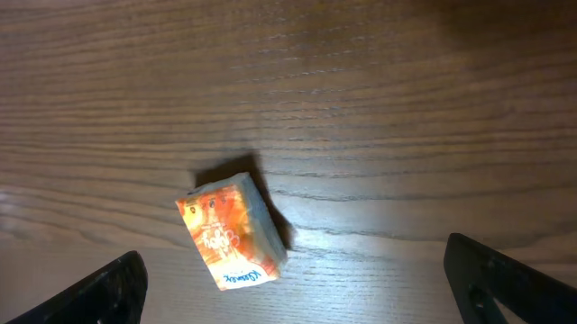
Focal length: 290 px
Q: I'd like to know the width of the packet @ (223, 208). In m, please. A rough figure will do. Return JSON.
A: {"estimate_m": 0.05}
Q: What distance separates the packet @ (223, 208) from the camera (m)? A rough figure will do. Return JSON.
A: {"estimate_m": 0.18}
